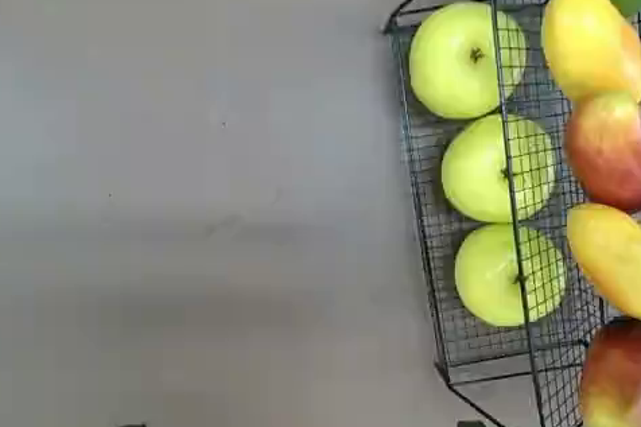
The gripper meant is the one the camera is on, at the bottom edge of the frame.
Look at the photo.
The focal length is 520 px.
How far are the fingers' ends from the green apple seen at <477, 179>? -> Approximately 39.1 centimetres
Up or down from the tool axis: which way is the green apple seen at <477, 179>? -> Up
